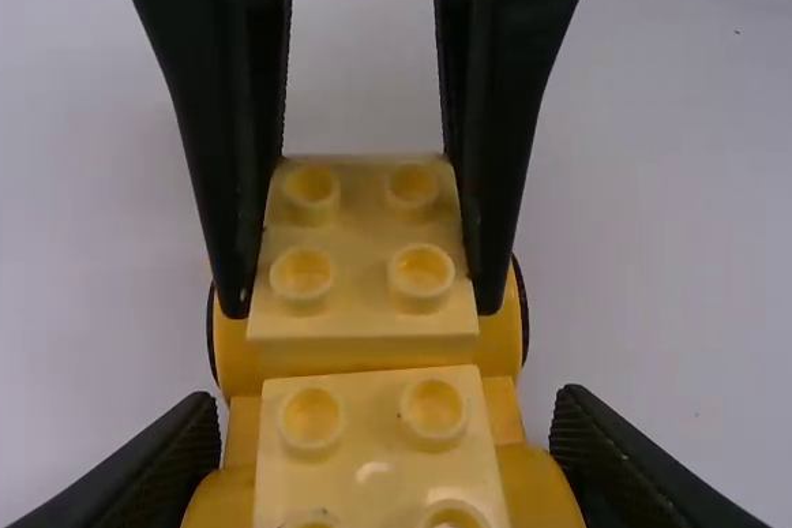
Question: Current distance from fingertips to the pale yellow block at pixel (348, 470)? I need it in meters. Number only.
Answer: 0.030

